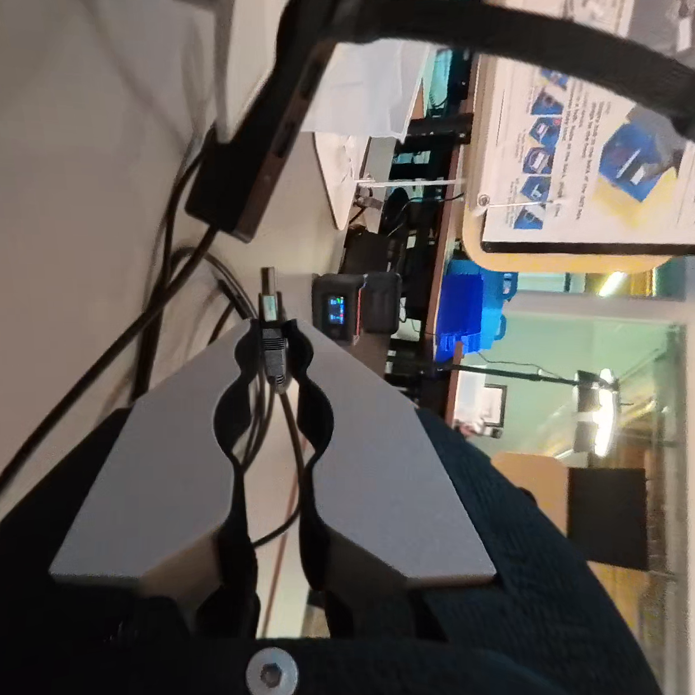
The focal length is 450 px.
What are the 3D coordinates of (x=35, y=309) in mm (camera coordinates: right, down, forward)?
(-130, -16, 167)

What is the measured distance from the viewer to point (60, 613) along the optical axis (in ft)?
0.17

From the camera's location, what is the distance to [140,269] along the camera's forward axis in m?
0.23

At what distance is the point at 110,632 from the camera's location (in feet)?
0.17

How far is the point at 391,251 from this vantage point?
0.75 m

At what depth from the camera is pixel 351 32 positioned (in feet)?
0.48

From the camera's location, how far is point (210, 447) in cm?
8.2

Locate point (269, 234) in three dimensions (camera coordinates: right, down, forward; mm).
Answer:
(-72, -97, 384)

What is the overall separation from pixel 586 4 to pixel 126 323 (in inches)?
21.22

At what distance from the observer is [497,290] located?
2298mm

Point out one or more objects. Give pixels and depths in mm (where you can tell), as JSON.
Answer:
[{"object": "black USB cable plug", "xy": [272, 350]}, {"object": "lit screen", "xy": [337, 309], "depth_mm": 508}, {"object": "hub", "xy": [262, 152], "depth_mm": 154}, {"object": "poster board", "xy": [586, 151], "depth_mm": 530}]

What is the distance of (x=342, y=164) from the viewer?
55.3 centimetres
